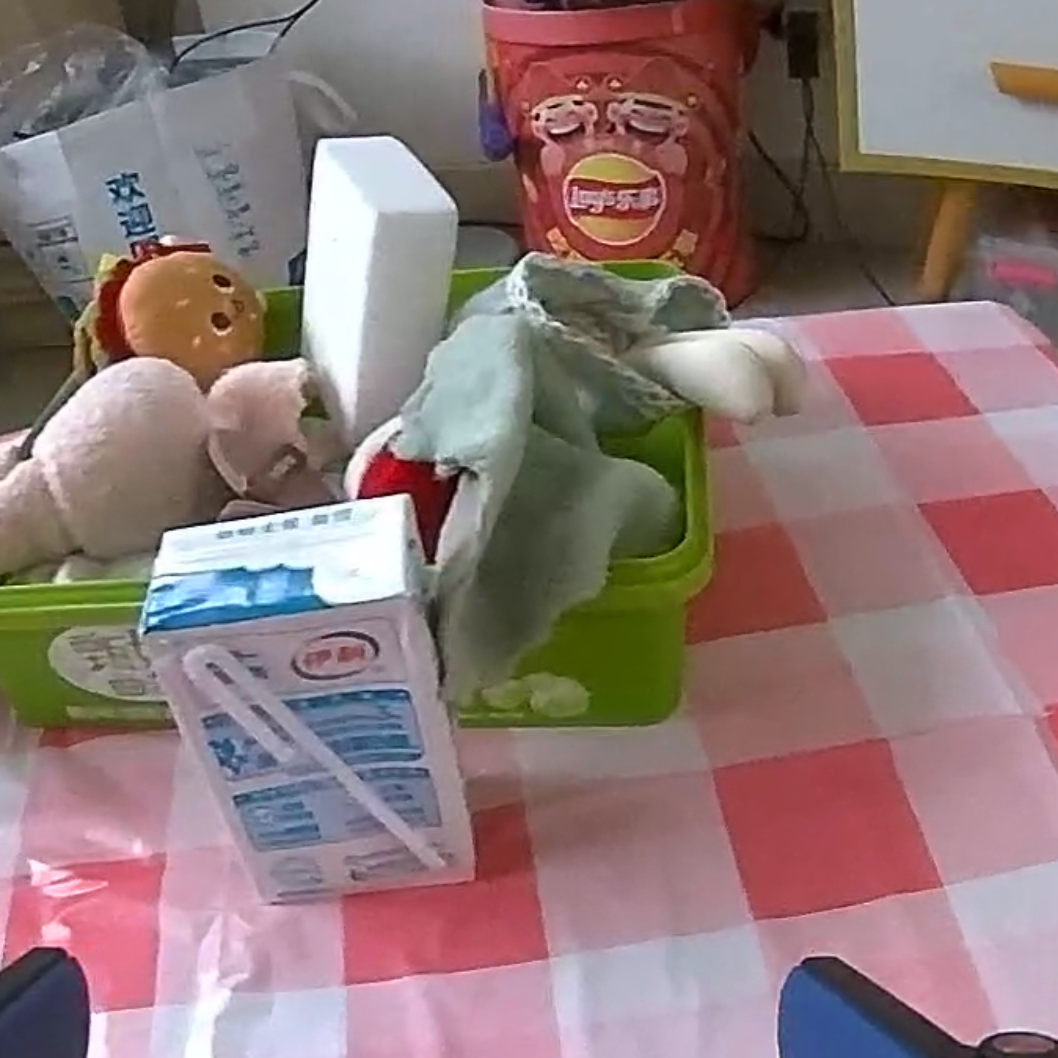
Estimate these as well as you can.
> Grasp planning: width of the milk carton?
64 mm
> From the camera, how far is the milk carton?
263 mm
